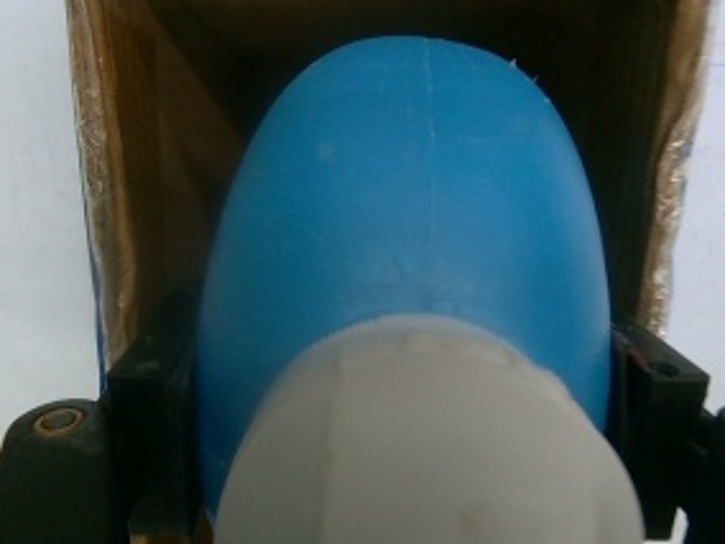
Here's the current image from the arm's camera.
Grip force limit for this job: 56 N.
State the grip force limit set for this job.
The grip force limit is 56 N.
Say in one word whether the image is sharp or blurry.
Blurry
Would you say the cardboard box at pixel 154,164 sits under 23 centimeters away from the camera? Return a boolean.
True
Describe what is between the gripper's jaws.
A smooth blue plastic container with a whitish-grey cap is between the jaws.
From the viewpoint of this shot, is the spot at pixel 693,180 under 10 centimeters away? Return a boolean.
False
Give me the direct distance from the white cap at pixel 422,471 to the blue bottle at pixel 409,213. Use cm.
3.4 centimeters
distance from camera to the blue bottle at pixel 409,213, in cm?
7.3 centimeters
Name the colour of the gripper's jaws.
The gripper's jaws are black.
